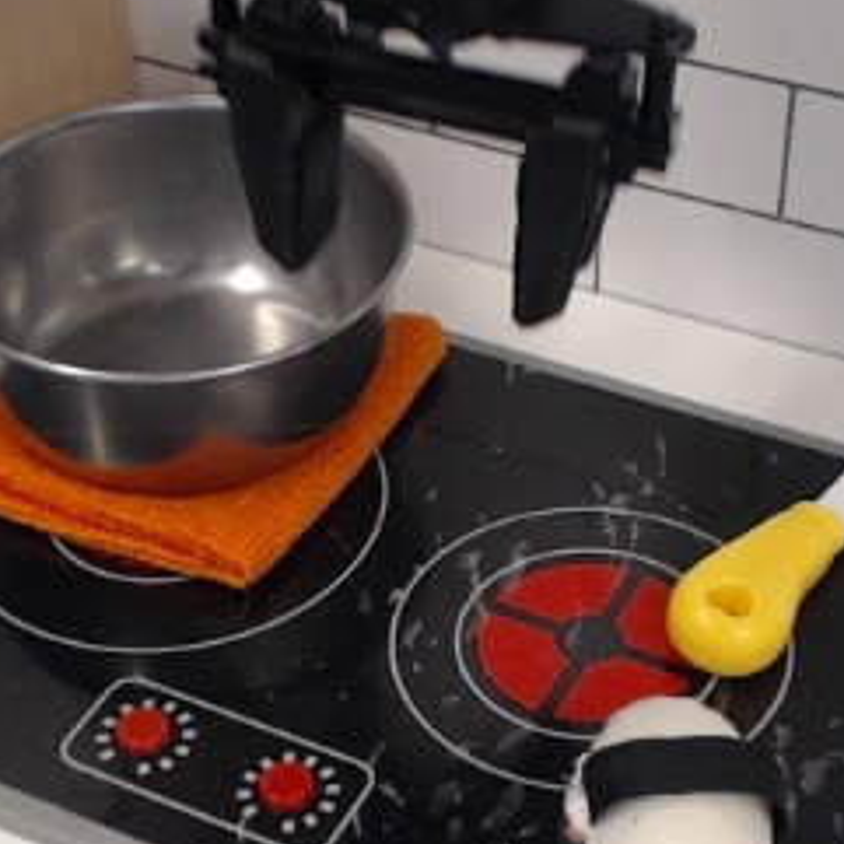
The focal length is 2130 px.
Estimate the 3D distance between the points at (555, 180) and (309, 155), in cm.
6.1
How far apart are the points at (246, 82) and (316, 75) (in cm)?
1.5
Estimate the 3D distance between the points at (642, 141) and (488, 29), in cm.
3.7
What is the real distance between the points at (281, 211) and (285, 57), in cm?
3.3
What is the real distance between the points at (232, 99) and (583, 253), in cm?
7.9
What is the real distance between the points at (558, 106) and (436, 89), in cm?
2.6
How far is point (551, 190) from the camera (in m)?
0.424
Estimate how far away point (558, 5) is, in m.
0.416
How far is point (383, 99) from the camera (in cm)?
43.5
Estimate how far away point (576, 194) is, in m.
0.422
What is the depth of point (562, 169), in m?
0.420
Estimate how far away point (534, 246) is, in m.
0.434
